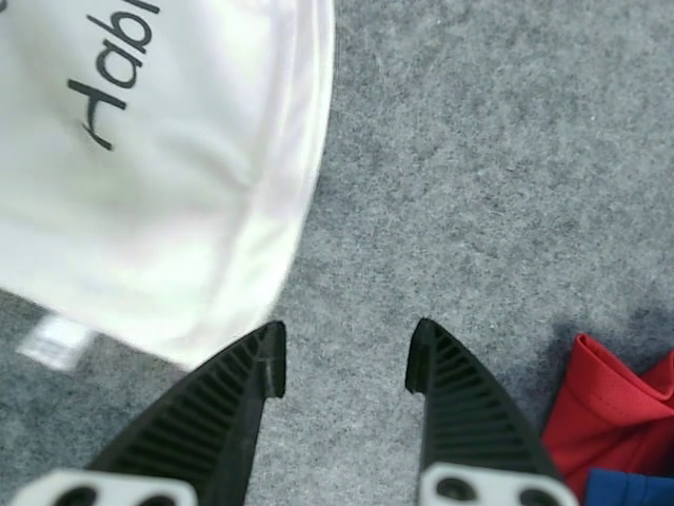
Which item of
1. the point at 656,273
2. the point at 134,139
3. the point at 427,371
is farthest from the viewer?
the point at 656,273

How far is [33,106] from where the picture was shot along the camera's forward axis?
157 mm

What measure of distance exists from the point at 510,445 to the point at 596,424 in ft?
0.39

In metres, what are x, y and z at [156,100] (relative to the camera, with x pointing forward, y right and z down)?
(0.162, -0.059, -0.049)

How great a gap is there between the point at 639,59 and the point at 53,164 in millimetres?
213

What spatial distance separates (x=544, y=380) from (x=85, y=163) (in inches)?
7.36

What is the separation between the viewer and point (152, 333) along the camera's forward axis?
0.17 metres

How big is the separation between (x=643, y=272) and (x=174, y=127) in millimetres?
188

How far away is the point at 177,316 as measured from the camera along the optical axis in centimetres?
16.6

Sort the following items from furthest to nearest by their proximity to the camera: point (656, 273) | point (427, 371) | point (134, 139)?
1. point (656, 273)
2. point (134, 139)
3. point (427, 371)

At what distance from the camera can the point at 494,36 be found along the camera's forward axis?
6.87 inches

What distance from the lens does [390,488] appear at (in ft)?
0.62

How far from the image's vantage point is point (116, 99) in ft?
0.53

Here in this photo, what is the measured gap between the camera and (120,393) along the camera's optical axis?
173 mm

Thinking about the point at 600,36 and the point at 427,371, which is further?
the point at 600,36

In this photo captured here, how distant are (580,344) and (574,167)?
0.07 m

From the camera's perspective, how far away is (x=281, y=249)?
0.17m

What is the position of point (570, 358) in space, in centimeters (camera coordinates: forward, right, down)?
(19.2, 9.6, 4.5)

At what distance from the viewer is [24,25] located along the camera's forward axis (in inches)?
5.99

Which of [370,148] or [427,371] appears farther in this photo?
[370,148]

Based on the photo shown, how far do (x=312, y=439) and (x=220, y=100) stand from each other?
0.13 m

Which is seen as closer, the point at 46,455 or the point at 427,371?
the point at 427,371

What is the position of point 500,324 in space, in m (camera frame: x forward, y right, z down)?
(0.187, 0.067, 0.030)
